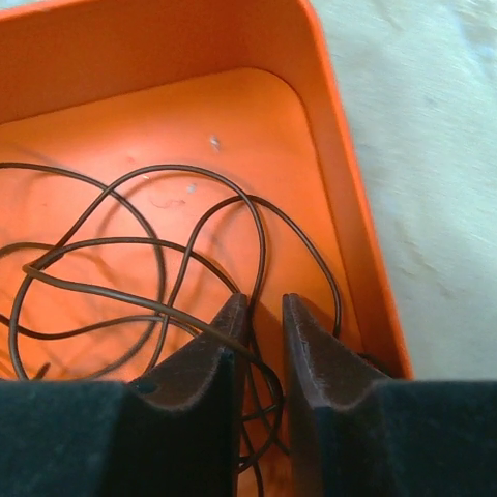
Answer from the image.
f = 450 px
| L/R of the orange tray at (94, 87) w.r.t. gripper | Left. |
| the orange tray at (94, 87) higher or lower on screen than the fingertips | Higher. |
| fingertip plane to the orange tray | 6 cm. |
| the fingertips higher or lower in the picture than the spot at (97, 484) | Higher. |
